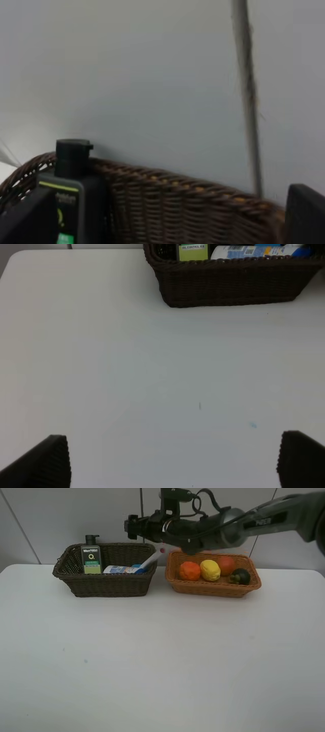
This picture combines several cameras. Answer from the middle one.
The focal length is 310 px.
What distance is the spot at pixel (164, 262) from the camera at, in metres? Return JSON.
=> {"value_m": 0.496}
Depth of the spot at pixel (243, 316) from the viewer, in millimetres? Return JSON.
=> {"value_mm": 569}
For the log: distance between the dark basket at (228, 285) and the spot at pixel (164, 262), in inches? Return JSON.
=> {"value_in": 4.7}
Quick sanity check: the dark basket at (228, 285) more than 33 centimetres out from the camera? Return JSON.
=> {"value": true}
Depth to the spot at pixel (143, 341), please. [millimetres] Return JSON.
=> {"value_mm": 528}
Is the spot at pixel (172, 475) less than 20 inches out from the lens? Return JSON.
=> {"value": true}
